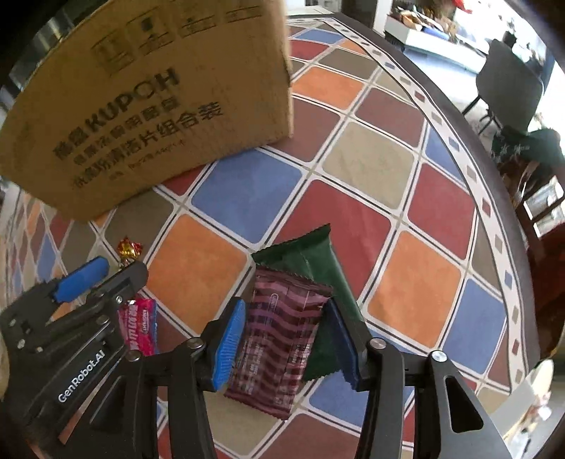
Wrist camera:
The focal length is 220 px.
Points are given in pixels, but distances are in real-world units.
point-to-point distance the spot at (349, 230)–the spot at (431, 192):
8.4 centimeters
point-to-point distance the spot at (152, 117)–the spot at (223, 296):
12.4 centimeters
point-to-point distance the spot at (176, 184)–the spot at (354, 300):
16.3 centimeters
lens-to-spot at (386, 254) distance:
13.9 centimeters
